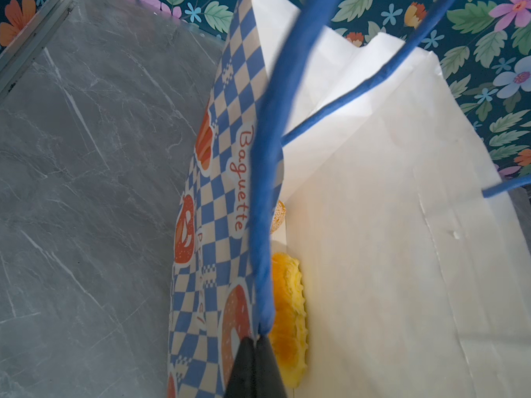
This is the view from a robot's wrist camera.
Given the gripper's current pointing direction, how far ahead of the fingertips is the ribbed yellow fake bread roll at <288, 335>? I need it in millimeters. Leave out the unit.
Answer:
123
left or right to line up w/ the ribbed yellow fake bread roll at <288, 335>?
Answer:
right
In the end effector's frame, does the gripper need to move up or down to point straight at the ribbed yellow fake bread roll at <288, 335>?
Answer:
down
